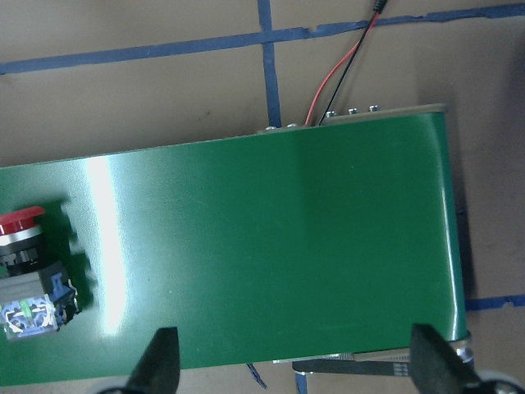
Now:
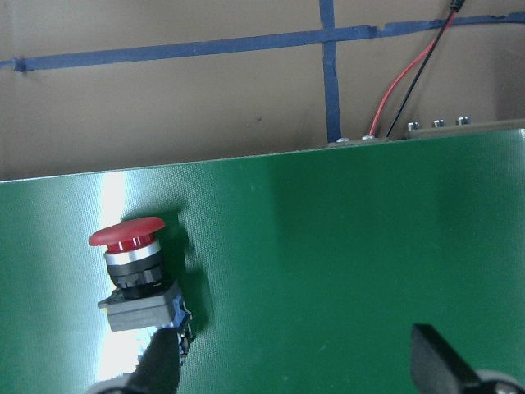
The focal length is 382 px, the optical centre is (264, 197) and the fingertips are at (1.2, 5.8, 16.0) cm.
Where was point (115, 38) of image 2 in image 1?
[76, 44]
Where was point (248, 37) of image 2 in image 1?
[195, 40]
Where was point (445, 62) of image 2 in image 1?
[370, 59]
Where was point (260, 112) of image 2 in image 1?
[208, 107]
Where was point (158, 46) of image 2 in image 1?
[115, 50]
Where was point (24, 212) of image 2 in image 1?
out of view
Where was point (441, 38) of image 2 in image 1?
[366, 37]
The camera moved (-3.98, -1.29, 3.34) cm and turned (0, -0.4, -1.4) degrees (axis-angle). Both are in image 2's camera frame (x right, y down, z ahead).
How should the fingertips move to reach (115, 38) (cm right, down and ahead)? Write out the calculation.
In image 1: (76, 44)
Lens distortion: small
Corrected for the turn = (76, 44) rotated by (0, 0.4, 1.4) degrees = (83, 40)
Shift in x = 83 - 115 = -32 px
Pixels from centre = 83 - 264 = -181 px
Depth = (focal length · move right - pixels from centre · move ahead) / shift = (382 · (-3.98) - (-181) · 3.34) / (-32) = (-1520.36 - (-604.54)) / (-32) = -915.82 / (-32) = 28.6 cm
Right of the camera = (x - centre x) · depth / focal length = (115 - 264) · 28.6 / 382 = -11.2 cm
Down from the camera = (y - centre y) · depth / focal length = (38 - 197) · 28.6 / 382 = -11.9 cm
Offset = (right, down, depth) - fingertips = (-11.2, -11.9, 28.6) - (1.2, 5.8, 16.0) = (-12.4, -17.7, 12.6) cm
Would the fingertips close on that exact spot? no
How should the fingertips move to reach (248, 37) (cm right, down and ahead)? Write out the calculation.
In image 1: (195, 40)
Lens distortion: small
Corrected for the turn = (195, 40) rotated by (0, 0.4, 1.4) degrees = (202, 39)
Shift in x = 202 - 248 = -46 px
Pixels from centre = 202 - 264 = -62 px
Depth = (focal length · move right - pixels from centre · move ahead) / shift = (382 · (-3.98) - (-62) · 3.34) / (-46) = (-1520.36 - (-207.08)) / (-46) = -1313.28 / (-46) = 28.5 cm
Right of the camera = (x - centre x) · depth / focal length = (248 - 264) · 28.5 / 382 = -1.2 cm
Down from the camera = (y - centre y) · depth / focal length = (37 - 197) · 28.5 / 382 = -11.9 cm
Offset = (right, down, depth) - fingertips = (-1.2, -11.9, 28.5) - (1.2, 5.8, 16.0) = (-2.4, -17.7, 12.5) cm
Would the fingertips close on that exact spot? no
